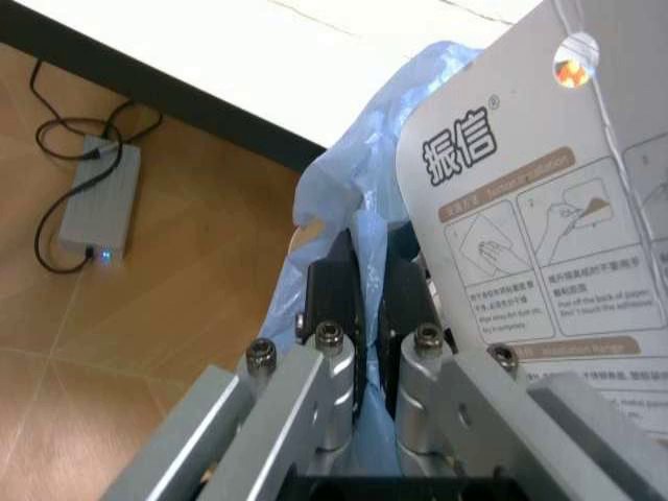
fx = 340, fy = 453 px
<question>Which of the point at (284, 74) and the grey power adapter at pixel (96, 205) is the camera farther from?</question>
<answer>the grey power adapter at pixel (96, 205)</answer>
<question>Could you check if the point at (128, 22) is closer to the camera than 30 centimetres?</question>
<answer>yes</answer>
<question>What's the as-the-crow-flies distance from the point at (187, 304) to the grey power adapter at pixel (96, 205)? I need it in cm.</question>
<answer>30.3 centimetres</answer>
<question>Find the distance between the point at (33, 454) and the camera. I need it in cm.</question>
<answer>69.6 centimetres</answer>
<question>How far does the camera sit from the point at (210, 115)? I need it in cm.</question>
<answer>24.9 centimetres</answer>
